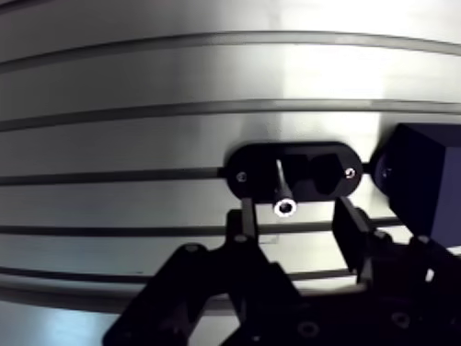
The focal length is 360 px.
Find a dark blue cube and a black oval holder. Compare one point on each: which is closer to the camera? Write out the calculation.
Dark blue cube: pixel (453, 189), depth ≈ 19.9 cm
Black oval holder: pixel (293, 172), depth ≈ 25.8 cm
Depths: 19.9 < 25.8
Closer: dark blue cube
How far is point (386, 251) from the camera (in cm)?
12.0
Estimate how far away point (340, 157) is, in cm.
25.5
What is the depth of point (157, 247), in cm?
29.1
